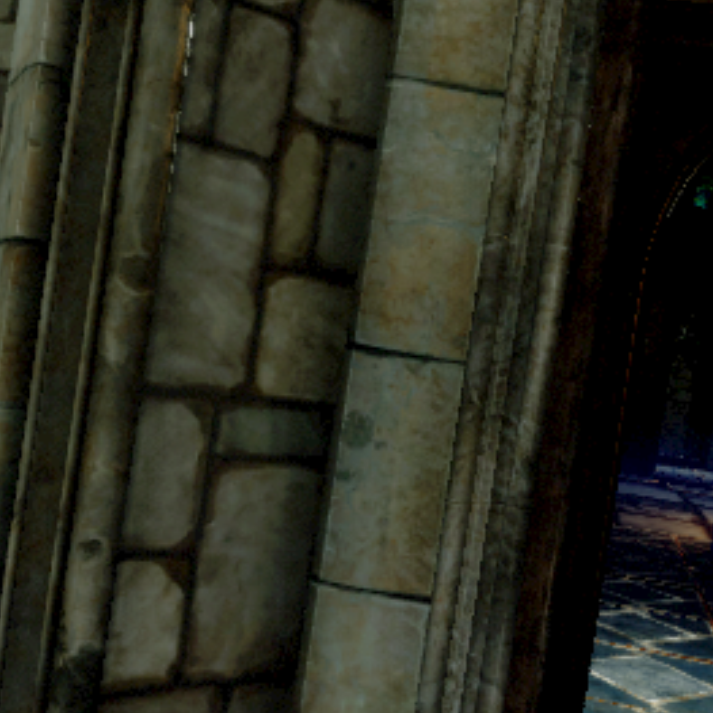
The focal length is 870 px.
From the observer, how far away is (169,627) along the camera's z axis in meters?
2.36

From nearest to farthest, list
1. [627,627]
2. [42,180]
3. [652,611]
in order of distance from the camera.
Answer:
[42,180]
[627,627]
[652,611]

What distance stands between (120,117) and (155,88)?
0.12 m

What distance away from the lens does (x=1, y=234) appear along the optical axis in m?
2.50

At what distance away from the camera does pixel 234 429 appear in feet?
7.88

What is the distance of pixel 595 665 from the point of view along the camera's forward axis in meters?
4.84

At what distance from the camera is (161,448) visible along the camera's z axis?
233 cm

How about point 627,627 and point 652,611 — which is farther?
point 652,611

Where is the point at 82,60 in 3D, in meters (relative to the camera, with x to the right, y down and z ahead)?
(-0.61, -0.69, 2.29)

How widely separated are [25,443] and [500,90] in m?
1.51

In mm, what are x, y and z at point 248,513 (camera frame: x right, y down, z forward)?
(-264, 430, 2433)

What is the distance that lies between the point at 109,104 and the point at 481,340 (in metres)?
1.06

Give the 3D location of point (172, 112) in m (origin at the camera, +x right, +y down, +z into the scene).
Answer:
(-0.40, -0.57, 2.25)

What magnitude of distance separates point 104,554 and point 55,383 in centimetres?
43

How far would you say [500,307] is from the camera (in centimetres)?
238

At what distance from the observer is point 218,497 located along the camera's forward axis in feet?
7.85

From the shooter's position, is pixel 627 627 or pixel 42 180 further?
pixel 627 627

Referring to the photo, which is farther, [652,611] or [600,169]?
[652,611]

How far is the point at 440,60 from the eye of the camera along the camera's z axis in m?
2.47

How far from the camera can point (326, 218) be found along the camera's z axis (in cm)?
248

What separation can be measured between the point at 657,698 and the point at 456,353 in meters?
3.03

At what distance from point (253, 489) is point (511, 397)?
0.74m

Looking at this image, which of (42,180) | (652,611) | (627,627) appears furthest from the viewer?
(652,611)
